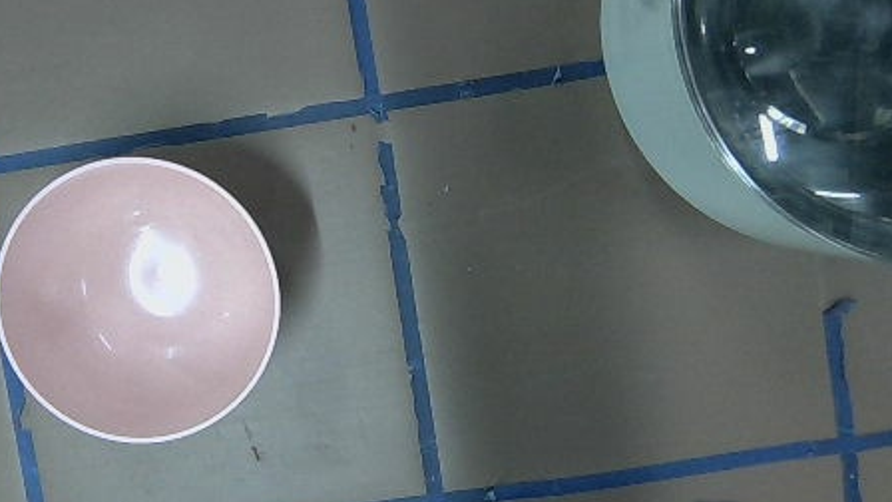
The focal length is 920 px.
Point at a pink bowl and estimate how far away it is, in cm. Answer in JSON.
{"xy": [136, 289], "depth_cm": 53.7}
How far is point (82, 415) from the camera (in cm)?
48.5
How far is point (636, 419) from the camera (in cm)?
53.7
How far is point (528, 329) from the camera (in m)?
0.536
